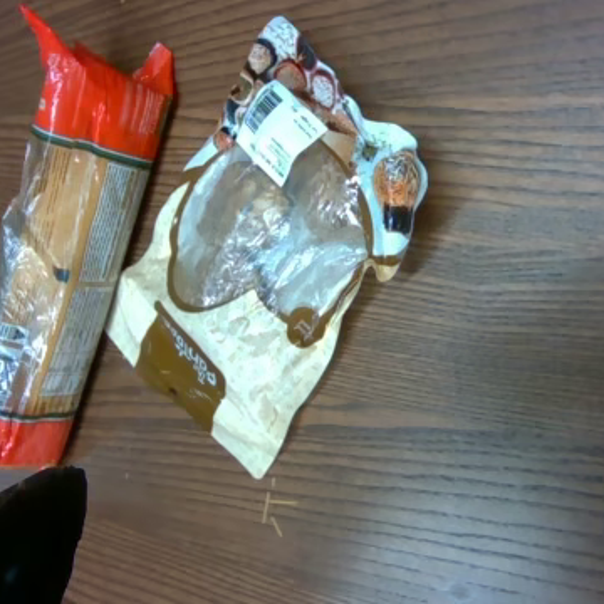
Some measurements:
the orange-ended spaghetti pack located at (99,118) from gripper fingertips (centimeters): 28.1
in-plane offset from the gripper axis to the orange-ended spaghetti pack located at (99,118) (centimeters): 13.6 left / 3.8 up
